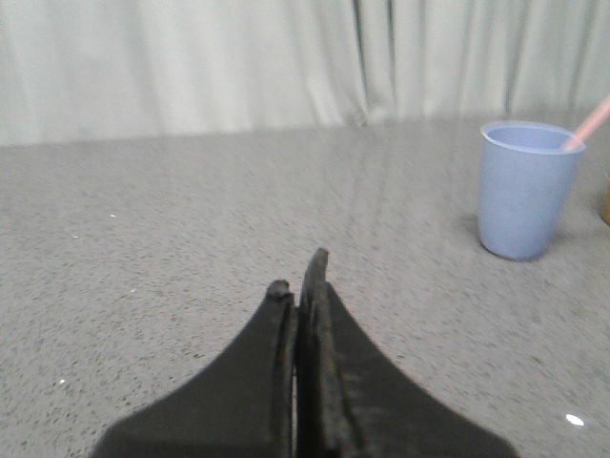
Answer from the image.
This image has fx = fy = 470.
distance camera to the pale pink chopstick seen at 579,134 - 39.1 centimeters.
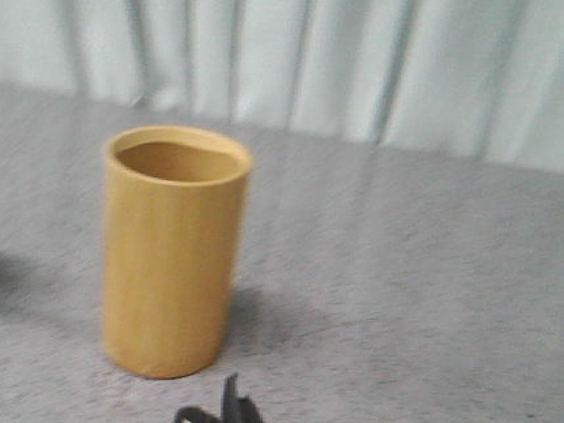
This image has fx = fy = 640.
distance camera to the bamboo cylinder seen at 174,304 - 36.1 centimeters.
